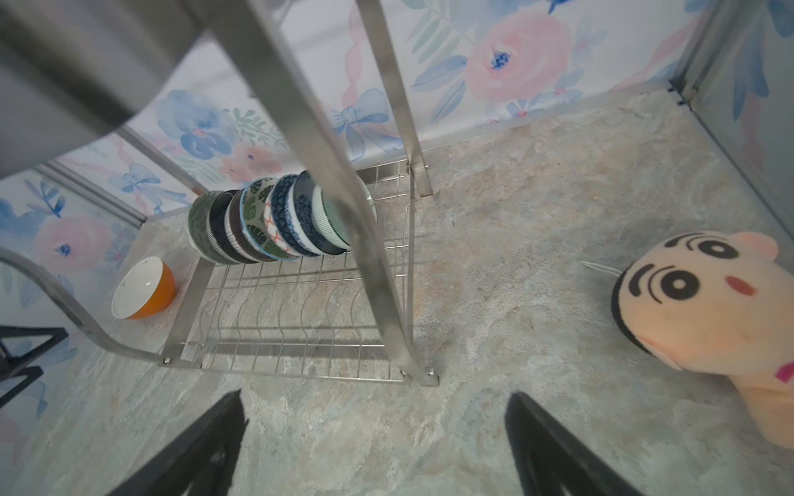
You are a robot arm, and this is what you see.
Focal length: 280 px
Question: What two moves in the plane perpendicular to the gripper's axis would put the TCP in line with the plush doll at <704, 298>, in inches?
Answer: 9.5 to the right; 1.3 down

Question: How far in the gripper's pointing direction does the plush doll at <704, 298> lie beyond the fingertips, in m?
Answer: 0.101

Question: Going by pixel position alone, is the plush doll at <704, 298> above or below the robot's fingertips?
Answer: above

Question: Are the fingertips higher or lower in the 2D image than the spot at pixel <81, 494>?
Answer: higher

